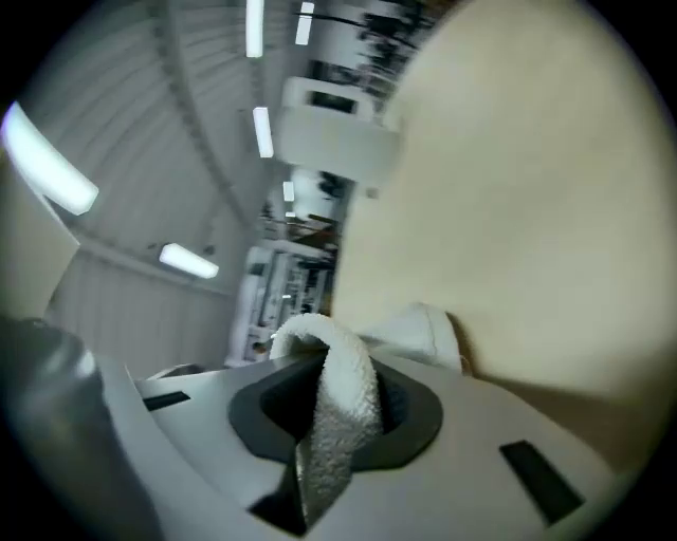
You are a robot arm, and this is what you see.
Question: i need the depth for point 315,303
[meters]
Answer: Roughly 3.43 m.

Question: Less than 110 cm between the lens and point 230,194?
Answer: no

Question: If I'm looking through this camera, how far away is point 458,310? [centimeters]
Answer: 12 cm or so.

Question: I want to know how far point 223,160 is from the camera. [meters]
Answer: I'd say 2.08 m.

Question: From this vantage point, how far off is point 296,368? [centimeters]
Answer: The depth is 8 cm.

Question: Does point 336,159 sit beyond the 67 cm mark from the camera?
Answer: no

